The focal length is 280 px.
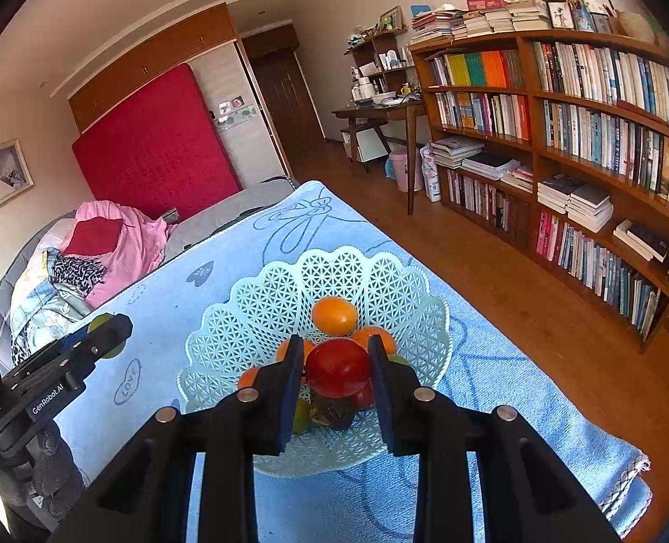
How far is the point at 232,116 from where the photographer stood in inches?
111.05

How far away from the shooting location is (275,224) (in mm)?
486

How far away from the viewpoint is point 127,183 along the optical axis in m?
2.450

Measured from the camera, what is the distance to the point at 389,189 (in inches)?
90.39

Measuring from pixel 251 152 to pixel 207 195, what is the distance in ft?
2.554

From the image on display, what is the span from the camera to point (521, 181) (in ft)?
3.533

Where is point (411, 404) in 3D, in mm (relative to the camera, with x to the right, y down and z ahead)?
(23, 40, 75)

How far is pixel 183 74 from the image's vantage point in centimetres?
208.2

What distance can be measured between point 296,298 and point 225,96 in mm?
3446

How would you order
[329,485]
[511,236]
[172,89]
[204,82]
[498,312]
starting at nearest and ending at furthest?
[329,485] < [498,312] < [511,236] < [172,89] < [204,82]

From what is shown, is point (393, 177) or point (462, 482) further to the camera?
point (393, 177)

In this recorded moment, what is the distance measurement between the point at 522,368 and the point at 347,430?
0.148 metres

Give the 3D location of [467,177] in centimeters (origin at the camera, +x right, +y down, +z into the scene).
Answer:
(83.3, -59.5, 151.2)

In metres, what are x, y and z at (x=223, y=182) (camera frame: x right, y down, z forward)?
(-1.266, -1.014, 2.841)

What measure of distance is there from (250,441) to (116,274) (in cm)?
161.9

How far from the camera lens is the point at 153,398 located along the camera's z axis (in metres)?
0.261

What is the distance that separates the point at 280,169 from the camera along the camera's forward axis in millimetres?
3348

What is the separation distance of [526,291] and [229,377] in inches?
50.02

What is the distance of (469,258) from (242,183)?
2.790 m

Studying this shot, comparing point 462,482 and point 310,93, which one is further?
point 310,93

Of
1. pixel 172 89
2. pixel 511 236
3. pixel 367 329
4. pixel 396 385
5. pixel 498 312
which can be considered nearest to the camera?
pixel 396 385

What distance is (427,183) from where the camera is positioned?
1.856 m

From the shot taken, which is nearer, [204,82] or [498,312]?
[498,312]
